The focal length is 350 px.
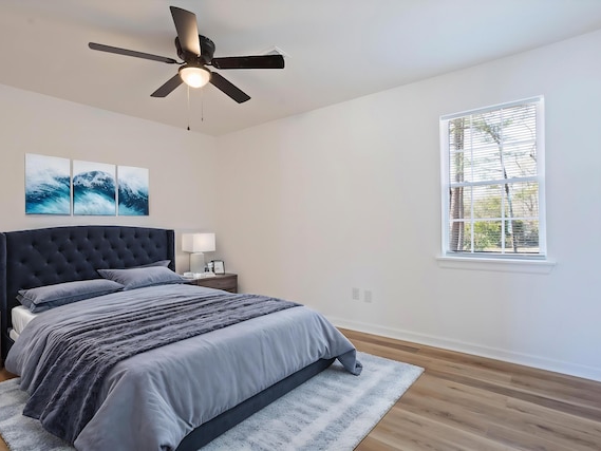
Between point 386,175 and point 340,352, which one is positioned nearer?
point 340,352

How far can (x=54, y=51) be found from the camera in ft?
8.97

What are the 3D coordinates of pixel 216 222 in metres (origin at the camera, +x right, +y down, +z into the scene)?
(-1.32, -0.05, 5.41)

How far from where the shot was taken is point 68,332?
2.27m

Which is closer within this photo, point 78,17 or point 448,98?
point 78,17

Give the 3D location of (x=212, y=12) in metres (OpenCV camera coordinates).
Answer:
(-0.58, -1.42, 2.32)

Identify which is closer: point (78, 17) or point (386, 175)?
point (78, 17)

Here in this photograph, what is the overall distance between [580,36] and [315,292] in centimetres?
345

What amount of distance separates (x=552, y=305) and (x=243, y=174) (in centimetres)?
389

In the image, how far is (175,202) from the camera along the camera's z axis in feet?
15.9

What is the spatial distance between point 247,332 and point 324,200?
232cm

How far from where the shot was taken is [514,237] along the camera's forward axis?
3.16 m

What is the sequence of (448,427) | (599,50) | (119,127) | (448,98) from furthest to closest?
(119,127) > (448,98) > (599,50) > (448,427)

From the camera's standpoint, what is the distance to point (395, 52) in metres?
2.94

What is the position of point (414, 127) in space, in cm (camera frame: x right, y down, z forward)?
(116, -100, 361)

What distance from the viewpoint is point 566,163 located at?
2.84 m

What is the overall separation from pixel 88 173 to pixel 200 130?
1668 mm

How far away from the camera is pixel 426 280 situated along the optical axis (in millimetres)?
3548

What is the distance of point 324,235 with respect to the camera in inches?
169

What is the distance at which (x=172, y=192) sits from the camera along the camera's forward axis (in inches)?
189

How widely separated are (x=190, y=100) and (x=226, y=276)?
2325mm

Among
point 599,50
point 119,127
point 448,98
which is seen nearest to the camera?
point 599,50

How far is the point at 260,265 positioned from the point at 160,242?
137 cm
